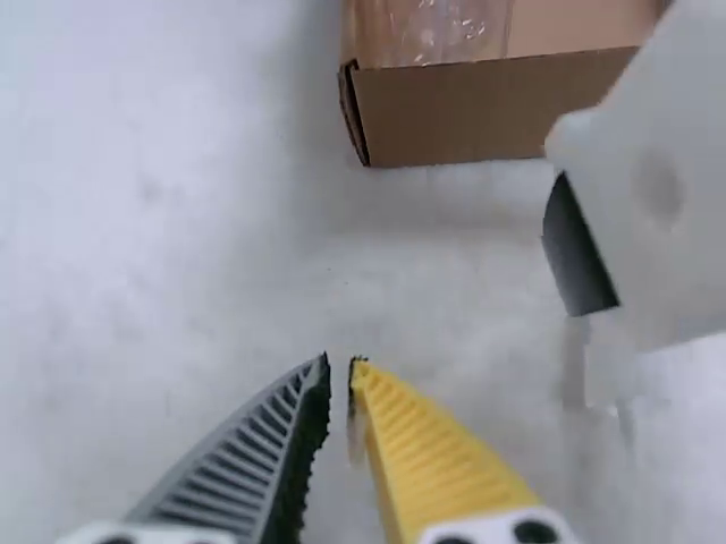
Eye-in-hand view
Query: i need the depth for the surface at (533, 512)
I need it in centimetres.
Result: 7.7 centimetres
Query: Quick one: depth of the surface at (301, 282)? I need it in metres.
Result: 0.183 metres
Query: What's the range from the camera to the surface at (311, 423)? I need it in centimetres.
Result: 11.0 centimetres
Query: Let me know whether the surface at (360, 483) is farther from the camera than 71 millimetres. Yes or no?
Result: yes
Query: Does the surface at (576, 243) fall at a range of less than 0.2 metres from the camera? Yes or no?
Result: yes
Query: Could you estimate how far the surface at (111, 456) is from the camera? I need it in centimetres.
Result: 16.5 centimetres
